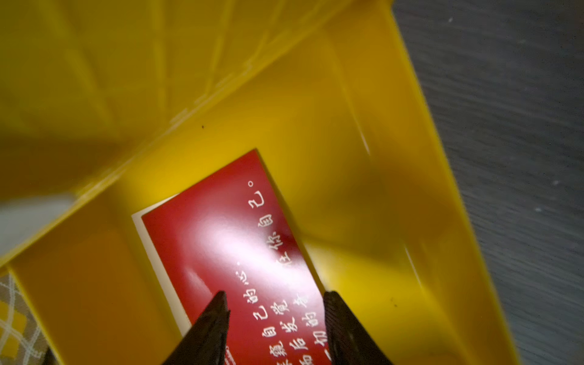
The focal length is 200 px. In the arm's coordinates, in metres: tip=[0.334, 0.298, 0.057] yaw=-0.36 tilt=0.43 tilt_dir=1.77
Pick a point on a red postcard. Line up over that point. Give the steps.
Red postcard: pixel (228, 239)
Spot straight below the gripper: (296, 262)
Error right in the picture ≈ -0.047 m
Error up in the picture ≈ 0.010 m
Picture right, in the arm's axes = (cos(yaw), sin(yaw)) = (cos(-0.36), sin(-0.36)) = (0.936, -0.352)
Picture up, in the arm's axes = (-sin(yaw), cos(yaw)) = (0.352, 0.936)
Move = error right × picture right + error up × picture up = -0.047 × (0.936, -0.352) + 0.010 × (0.352, 0.936) = (-0.040, 0.026) m
Goal = tip + move = (0.334, 0.298) + (-0.040, 0.026) = (0.294, 0.324) m
Length of the move = √((-0.040)² + 0.026²) = 0.048 m
Lined up before the move (within 0.02 m)? 0.048 ≥ 0.02, so no
